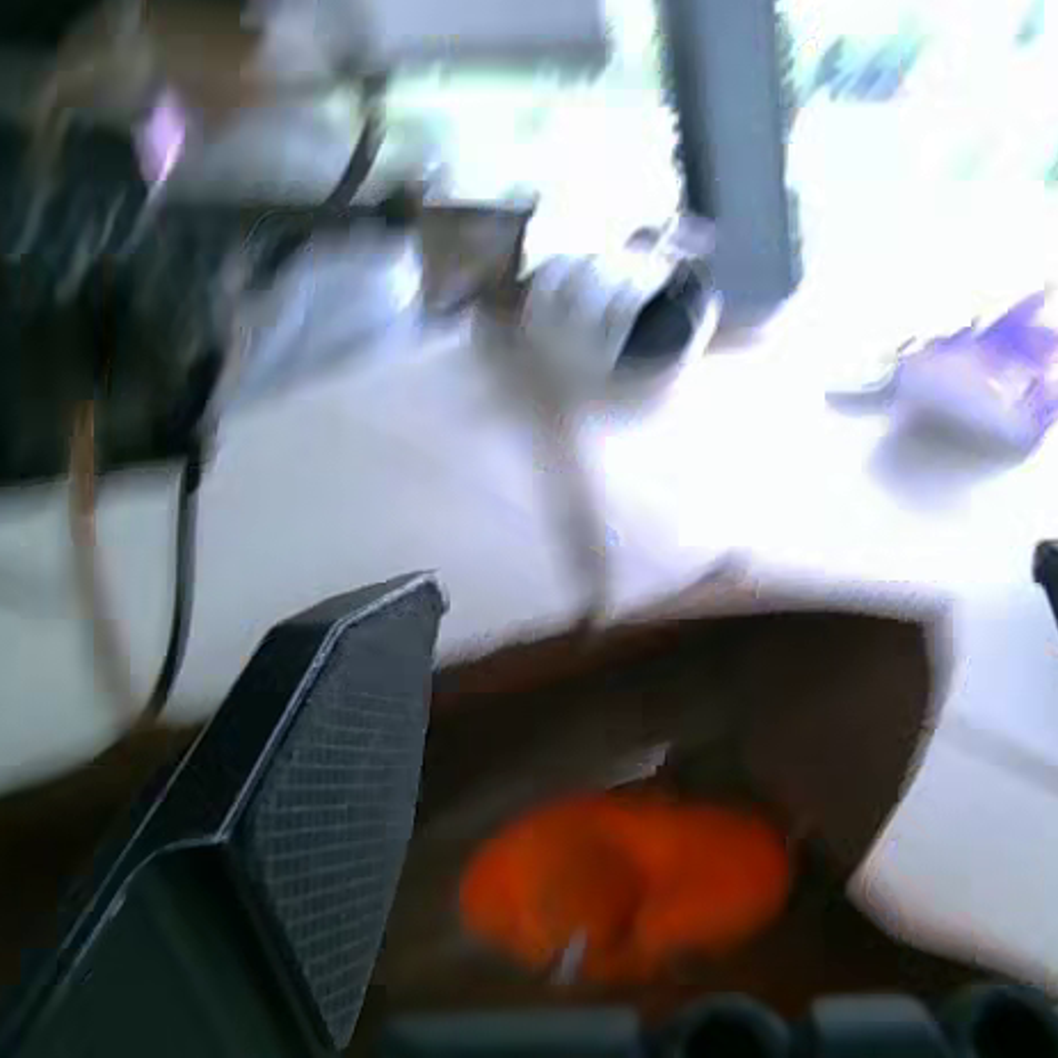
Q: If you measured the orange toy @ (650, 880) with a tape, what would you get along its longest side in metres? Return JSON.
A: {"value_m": 0.098}
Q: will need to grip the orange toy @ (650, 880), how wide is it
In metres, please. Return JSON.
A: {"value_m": 0.057}
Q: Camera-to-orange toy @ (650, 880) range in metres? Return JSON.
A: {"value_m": 0.264}
